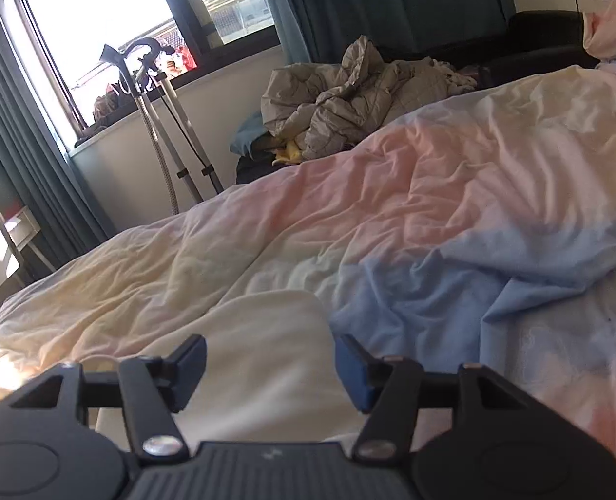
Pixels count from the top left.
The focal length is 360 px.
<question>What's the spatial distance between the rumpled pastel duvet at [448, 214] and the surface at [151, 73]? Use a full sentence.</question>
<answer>The surface at [151, 73] lies at a distance from the rumpled pastel duvet at [448, 214] of about 45.6 inches.</answer>
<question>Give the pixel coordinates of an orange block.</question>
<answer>I can't find the orange block in this picture.</answer>
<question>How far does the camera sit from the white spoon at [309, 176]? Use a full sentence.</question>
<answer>I don't see any white spoon in this image.</answer>
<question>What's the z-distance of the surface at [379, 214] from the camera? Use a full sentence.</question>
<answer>The surface at [379, 214] has a depth from the camera of 18.0 inches.</answer>
